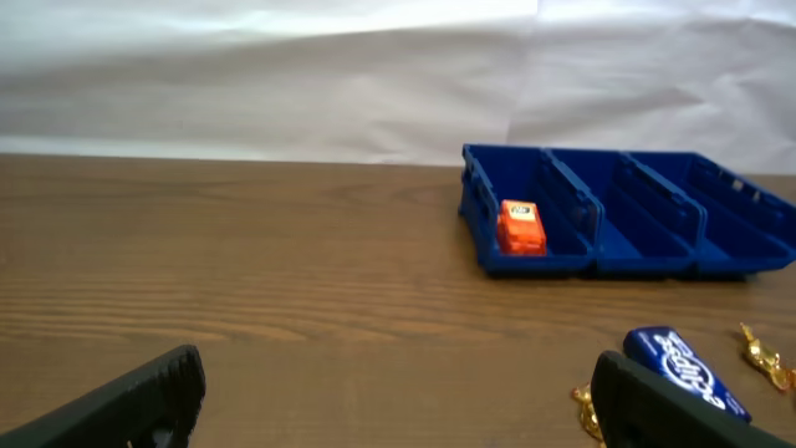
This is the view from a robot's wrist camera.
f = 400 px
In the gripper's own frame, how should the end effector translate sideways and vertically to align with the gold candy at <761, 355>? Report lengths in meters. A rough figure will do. 0.28 m right, 0.16 m down.
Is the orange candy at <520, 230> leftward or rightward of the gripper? Right.
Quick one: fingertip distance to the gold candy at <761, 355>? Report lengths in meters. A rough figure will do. 0.37 m.
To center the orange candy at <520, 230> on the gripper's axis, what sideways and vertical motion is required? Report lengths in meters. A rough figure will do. 0.11 m right, 0.11 m down.
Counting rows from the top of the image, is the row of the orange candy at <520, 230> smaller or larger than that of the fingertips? Smaller.
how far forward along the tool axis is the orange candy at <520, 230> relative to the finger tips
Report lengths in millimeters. 285 mm.
